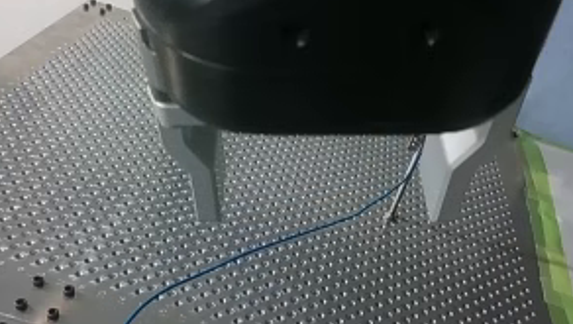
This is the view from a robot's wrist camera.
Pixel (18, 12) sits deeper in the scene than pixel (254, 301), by 1094 mm.
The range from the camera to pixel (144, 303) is 560 mm.
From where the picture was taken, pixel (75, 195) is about 663 mm away.
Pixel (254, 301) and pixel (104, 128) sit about 336 mm from each other.
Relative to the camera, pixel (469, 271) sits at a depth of 720 mm.
